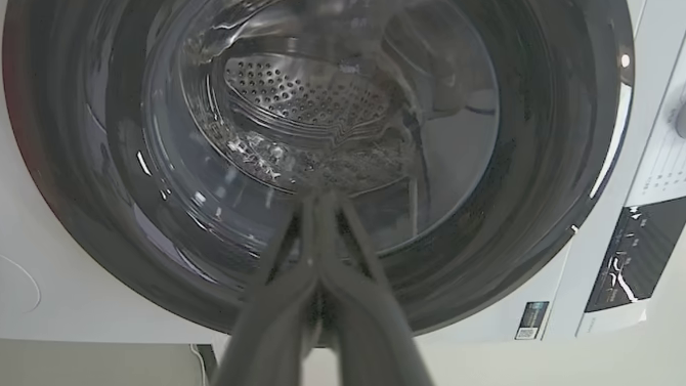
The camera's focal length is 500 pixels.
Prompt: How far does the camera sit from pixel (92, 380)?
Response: 88.4 centimetres

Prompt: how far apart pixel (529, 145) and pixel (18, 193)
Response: 45.9 centimetres

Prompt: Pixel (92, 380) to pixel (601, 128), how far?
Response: 89.3 centimetres

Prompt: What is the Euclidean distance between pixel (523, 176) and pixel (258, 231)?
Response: 25.2 centimetres

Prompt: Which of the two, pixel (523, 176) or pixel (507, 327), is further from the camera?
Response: pixel (507, 327)

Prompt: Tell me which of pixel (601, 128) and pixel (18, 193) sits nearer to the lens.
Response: pixel (601, 128)

